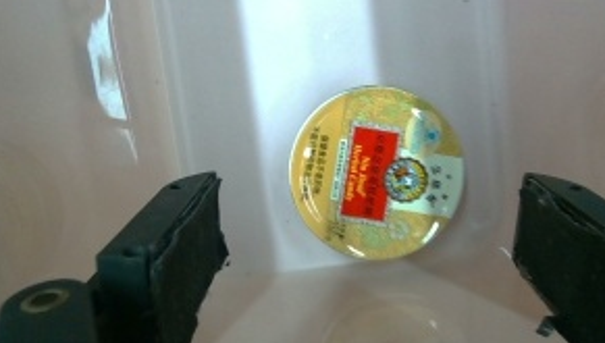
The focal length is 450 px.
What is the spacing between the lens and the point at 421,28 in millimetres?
193

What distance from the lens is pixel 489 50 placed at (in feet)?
0.63

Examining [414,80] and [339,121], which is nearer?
[339,121]

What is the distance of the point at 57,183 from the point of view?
0.21m

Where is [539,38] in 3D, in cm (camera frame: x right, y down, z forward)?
(10.4, -5.8, 19.2)

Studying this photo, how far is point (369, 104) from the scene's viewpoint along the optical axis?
174mm

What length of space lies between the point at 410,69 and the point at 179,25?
101 millimetres

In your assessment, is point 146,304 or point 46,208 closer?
point 146,304

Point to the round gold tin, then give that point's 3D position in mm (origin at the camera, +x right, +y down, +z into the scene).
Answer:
[377,173], at (30, 1, 176)

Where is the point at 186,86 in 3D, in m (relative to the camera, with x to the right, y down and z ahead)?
(-0.050, -0.037, 0.199)

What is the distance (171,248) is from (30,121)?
0.548 feet

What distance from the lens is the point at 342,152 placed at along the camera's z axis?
176 mm

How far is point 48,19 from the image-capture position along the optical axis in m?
0.20

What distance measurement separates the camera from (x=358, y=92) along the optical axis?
0.571 ft

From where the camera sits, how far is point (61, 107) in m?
0.20

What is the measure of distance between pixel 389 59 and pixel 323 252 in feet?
0.30

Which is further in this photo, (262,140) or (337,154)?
(262,140)

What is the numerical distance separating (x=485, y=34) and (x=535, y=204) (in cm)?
13.3
